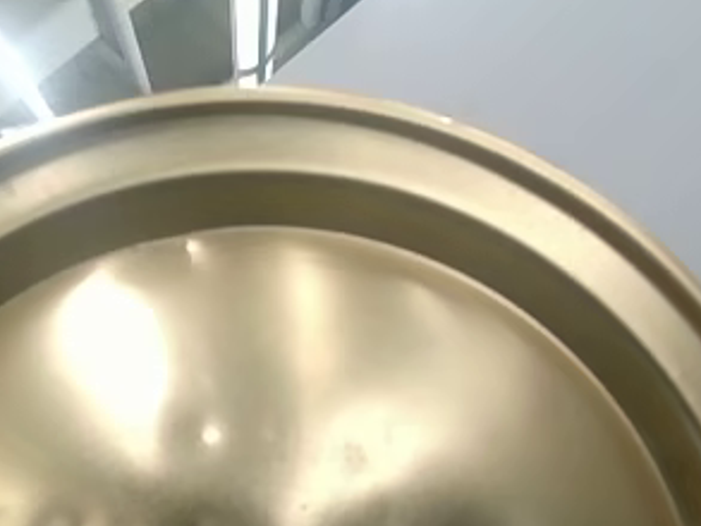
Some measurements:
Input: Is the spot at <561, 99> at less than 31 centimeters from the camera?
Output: No
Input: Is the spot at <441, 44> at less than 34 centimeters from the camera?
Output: No
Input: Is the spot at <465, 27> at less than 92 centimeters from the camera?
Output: Yes
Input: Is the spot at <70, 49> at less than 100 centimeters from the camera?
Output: No
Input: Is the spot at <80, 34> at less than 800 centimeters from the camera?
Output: Yes
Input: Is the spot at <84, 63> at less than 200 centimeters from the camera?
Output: No
